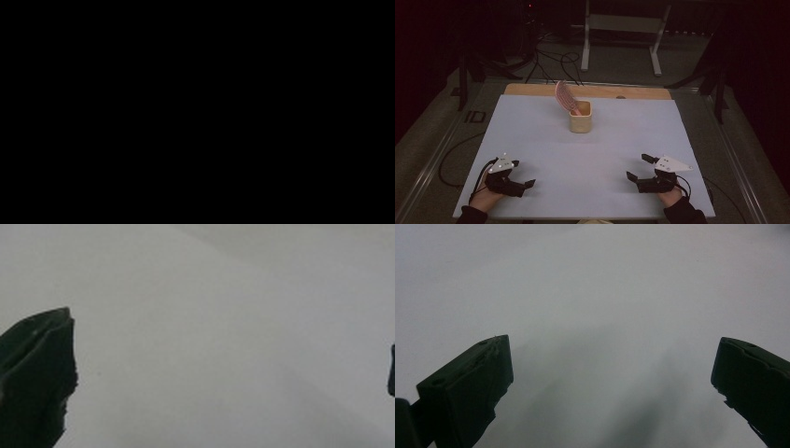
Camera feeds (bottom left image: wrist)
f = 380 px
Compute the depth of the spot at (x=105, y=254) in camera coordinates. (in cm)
28.8 centimetres.

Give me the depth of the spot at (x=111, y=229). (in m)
0.314 metres.

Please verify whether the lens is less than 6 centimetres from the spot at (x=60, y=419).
No.

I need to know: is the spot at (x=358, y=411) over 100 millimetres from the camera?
Yes.

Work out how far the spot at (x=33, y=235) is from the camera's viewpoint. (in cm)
31.5 centimetres.

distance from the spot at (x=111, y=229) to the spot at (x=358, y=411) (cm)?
23.4 centimetres.

